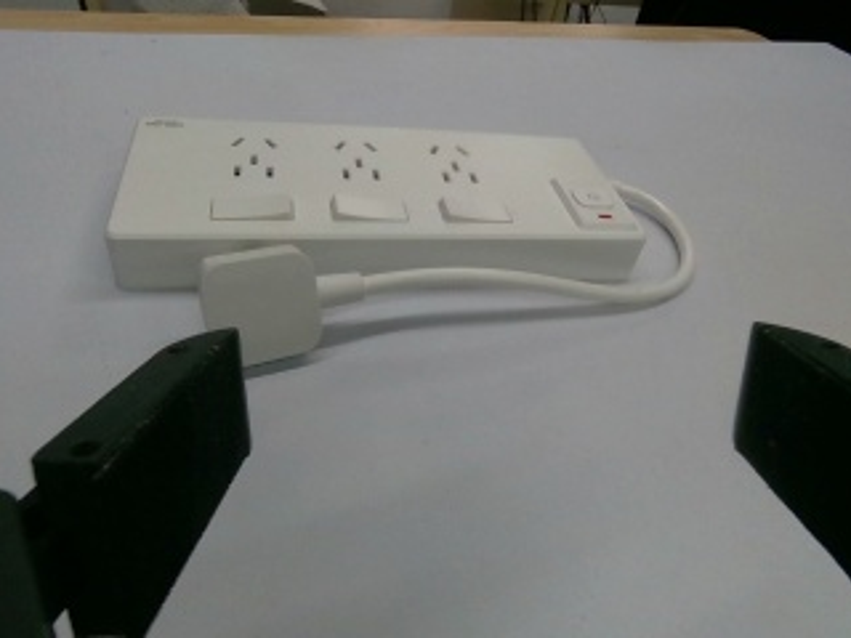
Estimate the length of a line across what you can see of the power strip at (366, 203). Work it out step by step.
Actual span: about 20.9 cm
Edges: (115, 203), (623, 203)
Span in the image = 623 - 115 = 508 px
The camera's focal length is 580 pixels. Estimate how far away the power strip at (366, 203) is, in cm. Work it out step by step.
Depth = focal length * actual span / span in the image = 580 * 20.9 / 508 = 23.9 cm
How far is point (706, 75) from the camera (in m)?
0.49
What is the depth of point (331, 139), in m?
0.26
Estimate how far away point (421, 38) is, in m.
0.44
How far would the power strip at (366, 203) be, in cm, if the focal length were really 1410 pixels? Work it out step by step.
Depth = focal length * actual span / span in the image = 1410 * 20.9 / 508 = 58.0 cm
